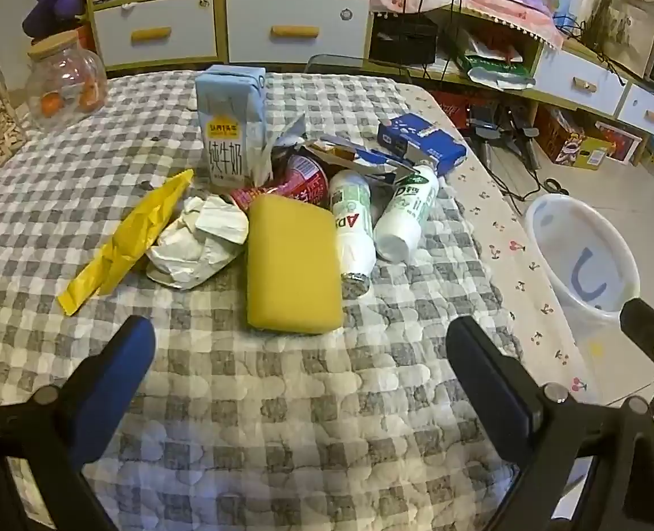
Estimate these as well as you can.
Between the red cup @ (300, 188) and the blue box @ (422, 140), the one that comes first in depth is the red cup.
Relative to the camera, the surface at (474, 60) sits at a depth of 84.1 centimetres.
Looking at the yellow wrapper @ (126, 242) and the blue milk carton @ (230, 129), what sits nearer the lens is the yellow wrapper.
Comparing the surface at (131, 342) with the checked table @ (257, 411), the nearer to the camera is the surface at (131, 342).
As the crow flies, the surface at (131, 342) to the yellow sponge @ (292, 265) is 13.1 centimetres.
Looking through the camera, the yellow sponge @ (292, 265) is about 21.2 centimetres away.
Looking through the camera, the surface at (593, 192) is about 93.5 centimetres away.
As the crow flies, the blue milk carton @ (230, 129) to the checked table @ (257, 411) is 21.3 centimetres.
